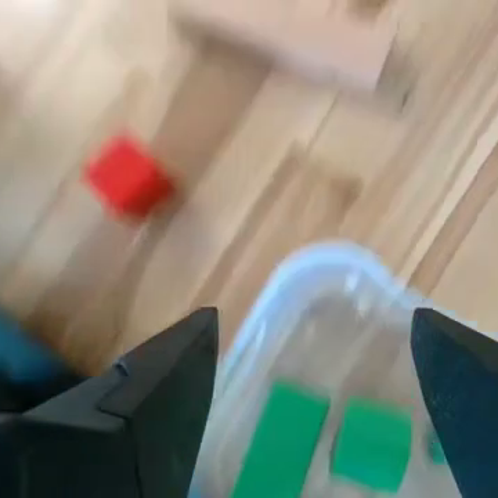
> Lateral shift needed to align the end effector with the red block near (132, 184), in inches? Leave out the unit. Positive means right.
-3.2
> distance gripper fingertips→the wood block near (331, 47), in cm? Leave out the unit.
17.4
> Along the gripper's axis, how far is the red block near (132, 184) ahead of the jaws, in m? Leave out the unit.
0.117
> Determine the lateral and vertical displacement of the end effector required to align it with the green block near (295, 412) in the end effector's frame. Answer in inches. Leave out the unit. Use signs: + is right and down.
[-0.2, 3.4]
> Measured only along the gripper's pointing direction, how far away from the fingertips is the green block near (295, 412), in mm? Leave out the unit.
75
